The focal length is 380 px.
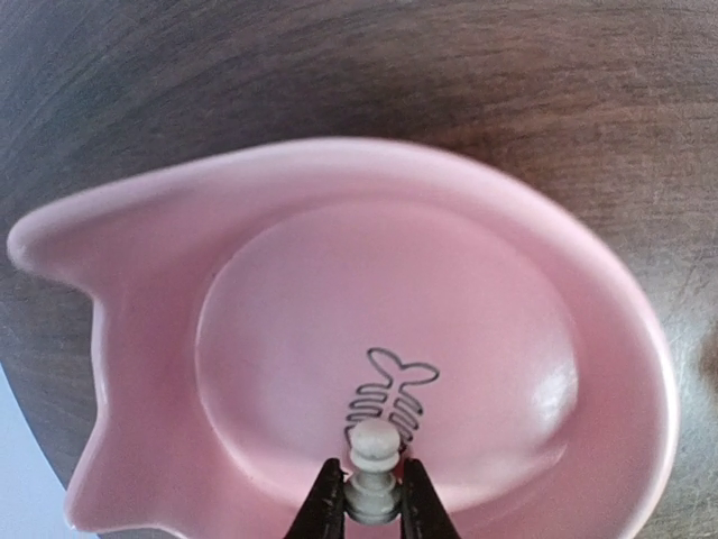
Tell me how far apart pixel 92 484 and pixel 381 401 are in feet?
0.256

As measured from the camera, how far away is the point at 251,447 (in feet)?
0.347

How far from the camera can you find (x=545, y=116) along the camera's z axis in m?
0.075

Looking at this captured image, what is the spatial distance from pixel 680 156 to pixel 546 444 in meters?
0.080

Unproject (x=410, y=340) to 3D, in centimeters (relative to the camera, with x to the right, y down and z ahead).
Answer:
(0.9, 1.4, 8.6)

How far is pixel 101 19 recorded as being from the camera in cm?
9.0

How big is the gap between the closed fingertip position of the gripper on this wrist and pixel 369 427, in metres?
0.021

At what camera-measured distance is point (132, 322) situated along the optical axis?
75mm

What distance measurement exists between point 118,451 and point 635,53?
163mm

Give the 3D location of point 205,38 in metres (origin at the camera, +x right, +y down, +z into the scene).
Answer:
(-0.047, -0.069, 0.086)

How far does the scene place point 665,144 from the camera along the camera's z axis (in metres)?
0.069

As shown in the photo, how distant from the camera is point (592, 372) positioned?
0.234 ft

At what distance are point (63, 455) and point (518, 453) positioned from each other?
0.846 ft

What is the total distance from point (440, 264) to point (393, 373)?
0.029m

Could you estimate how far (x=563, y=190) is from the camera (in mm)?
78

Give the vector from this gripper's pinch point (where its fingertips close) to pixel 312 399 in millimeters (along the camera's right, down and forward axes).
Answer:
(-16, -22, 3)

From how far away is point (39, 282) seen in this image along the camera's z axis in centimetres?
12.9

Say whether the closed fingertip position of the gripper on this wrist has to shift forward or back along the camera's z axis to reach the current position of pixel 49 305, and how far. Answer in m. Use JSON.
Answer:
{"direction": "forward", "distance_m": 0.037}

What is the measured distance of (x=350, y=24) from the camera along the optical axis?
0.256 ft

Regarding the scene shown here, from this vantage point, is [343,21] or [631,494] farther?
[343,21]

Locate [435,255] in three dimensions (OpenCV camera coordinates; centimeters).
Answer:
(1.4, -0.5, 7.9)

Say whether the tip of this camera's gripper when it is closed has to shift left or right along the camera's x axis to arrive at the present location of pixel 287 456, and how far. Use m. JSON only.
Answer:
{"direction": "left", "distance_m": 0.026}

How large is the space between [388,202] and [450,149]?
2.1 cm

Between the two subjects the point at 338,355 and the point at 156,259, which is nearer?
the point at 156,259
